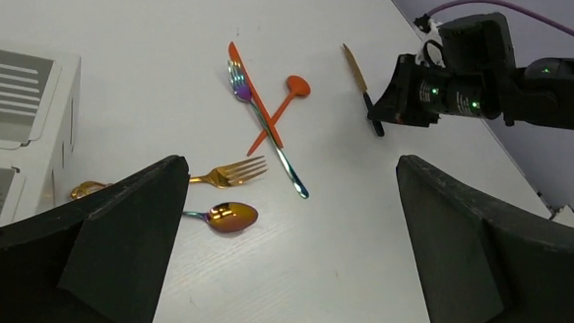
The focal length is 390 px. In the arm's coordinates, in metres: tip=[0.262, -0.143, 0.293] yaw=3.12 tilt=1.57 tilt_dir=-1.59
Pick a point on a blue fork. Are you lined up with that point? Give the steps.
Blue fork: at (285, 166)
Where the gripper would land if lowered vertically: (160, 311)
Offset right in the picture ≈ 0.116 m
Offset up in the picture ≈ 0.183 m
Picture right, in the arm's axes = (cos(yaw), sin(yaw)) = (cos(3.12), sin(3.12)) = (-1.000, 0.022)
Picture up, in the arm's axes = (-sin(yaw), cos(yaw)) = (-0.022, -1.000)
Move = offset right * picture right + offset up * picture up = 0.116 * (-1.000, 0.022) + 0.183 * (-0.022, -1.000) = (-0.120, -0.180) m
New position = tip + move = (0.262, -0.143) + (-0.120, -0.180) = (0.142, -0.323) m
Distance to move = sqrt((-0.120)^2 + (-0.180)^2) = 0.216 m
Lined up (within 0.02 m)? 0.216 >= 0.02, so no
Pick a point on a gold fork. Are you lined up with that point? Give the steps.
Gold fork: at (230, 171)
Where the gripper would land if lowered vertically: (160, 311)
Offset right in the picture ≈ 0.046 m
Offset up in the picture ≈ 0.155 m
Picture right, in the arm's axes = (cos(yaw), sin(yaw)) = (cos(3.12), sin(3.12)) = (-1.000, 0.022)
Picture up, in the arm's axes = (-sin(yaw), cos(yaw)) = (-0.022, -1.000)
Move = offset right * picture right + offset up * picture up = 0.046 * (-1.000, 0.022) + 0.155 * (-0.022, -1.000) = (-0.049, -0.154) m
New position = tip + move = (0.262, -0.143) + (-0.049, -0.154) = (0.213, -0.297) m
Distance to move = sqrt((-0.049)^2 + (-0.154)^2) = 0.162 m
Lined up (within 0.02 m)? 0.162 >= 0.02, so no
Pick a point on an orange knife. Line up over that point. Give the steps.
Orange knife: at (246, 82)
Where the gripper would land if lowered vertically: (160, 311)
Offset right in the picture ≈ 0.049 m
Offset up in the picture ≈ 0.296 m
Picture right, in the arm's axes = (cos(yaw), sin(yaw)) = (cos(3.12), sin(3.12)) = (-1.000, 0.022)
Picture up, in the arm's axes = (-sin(yaw), cos(yaw)) = (-0.022, -1.000)
Move = offset right * picture right + offset up * picture up = 0.049 * (-1.000, 0.022) + 0.296 * (-0.022, -1.000) = (-0.056, -0.295) m
New position = tip + move = (0.262, -0.143) + (-0.056, -0.295) = (0.206, -0.438) m
Distance to move = sqrt((-0.056)^2 + (-0.295)^2) = 0.300 m
Already lined up (within 0.02 m)? 0.300 >= 0.02, so no
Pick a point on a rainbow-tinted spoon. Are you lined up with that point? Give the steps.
Rainbow-tinted spoon: at (225, 217)
Where the gripper would land if lowered vertically: (160, 311)
Offset right in the picture ≈ 0.045 m
Offset up in the picture ≈ 0.093 m
Picture right, in the arm's axes = (cos(yaw), sin(yaw)) = (cos(3.12), sin(3.12)) = (-1.000, 0.022)
Picture up, in the arm's axes = (-sin(yaw), cos(yaw)) = (-0.022, -1.000)
Move = offset right * picture right + offset up * picture up = 0.045 * (-1.000, 0.022) + 0.093 * (-0.022, -1.000) = (-0.047, -0.092) m
New position = tip + move = (0.262, -0.143) + (-0.047, -0.092) = (0.215, -0.235) m
Distance to move = sqrt((-0.047)^2 + (-0.092)^2) = 0.103 m
Lined up (within 0.02 m)? 0.103 >= 0.02, so no
